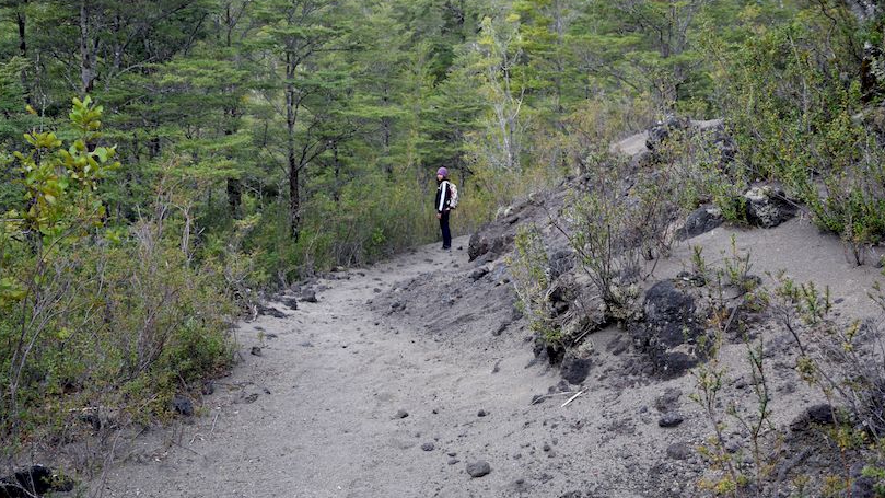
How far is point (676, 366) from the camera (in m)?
4.45
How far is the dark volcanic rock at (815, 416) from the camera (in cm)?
333.2
